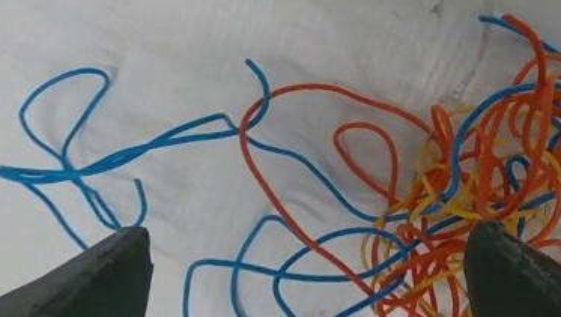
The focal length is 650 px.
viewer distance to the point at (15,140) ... 0.27 meters
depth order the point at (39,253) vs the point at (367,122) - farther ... the point at (39,253)
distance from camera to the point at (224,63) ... 0.23 meters
